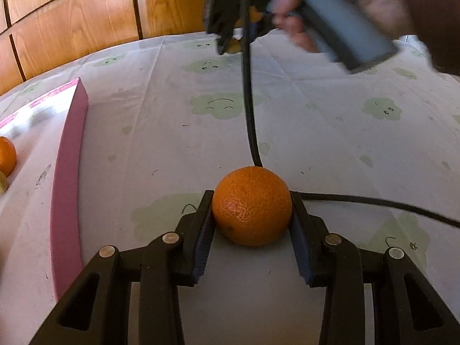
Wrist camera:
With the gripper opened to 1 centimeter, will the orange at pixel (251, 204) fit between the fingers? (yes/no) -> no
